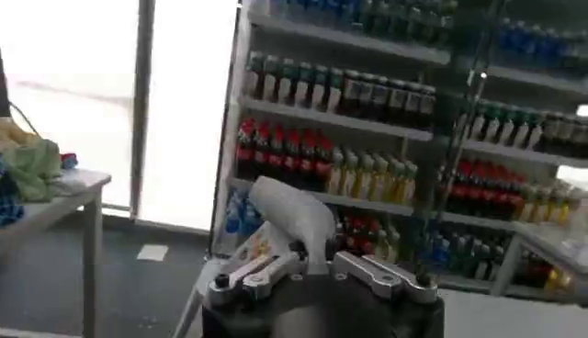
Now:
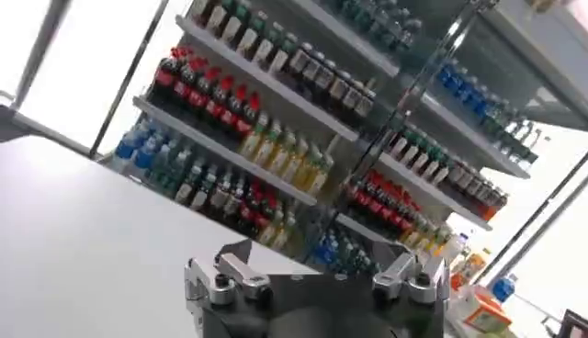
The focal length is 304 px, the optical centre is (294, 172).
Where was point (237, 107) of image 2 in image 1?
[312, 152]
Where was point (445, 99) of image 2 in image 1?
[510, 61]
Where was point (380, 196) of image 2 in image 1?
[476, 181]
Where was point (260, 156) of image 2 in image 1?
[347, 188]
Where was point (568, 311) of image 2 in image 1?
out of view
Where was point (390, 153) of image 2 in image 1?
[470, 137]
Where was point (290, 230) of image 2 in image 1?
[398, 245]
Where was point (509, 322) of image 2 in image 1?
out of view
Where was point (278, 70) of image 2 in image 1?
[336, 105]
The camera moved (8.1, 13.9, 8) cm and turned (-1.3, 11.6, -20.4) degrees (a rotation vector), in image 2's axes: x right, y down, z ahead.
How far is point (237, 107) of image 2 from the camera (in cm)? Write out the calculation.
Same point in image 1: (312, 152)
Lens distortion: small
With the camera's turn undone = (312, 152) rotated by (1.3, -11.6, 20.4) degrees = (259, 142)
Shift in y = 142 - 107 = 35 px
Pixels from centre = 142 - 172 = -30 px
Depth = (focal length * move down - pixels from centre * move ahead) / shift = (304 * 13.9 - (-30) * 8) / 35 = (4225.6 - (-240)) / 35 = 4465.6 / 35 = 127.6 cm
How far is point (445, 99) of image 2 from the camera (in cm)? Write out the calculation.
Same point in image 1: (510, 61)
Lens distortion: small
With the camera's turn undone = (510, 61) rotated by (1.3, -11.6, 20.4) degrees = (452, 130)
Shift in y = 130 - 99 = 31 px
Pixels from centre = 130 - 172 = -42 px
Depth = (focal length * move down - pixels from centre * move ahead) / shift = (304 * 13.9 - (-42) * 8) / 31 = (4225.6 - (-336)) / 31 = 4561.6 / 31 = 147.1 cm
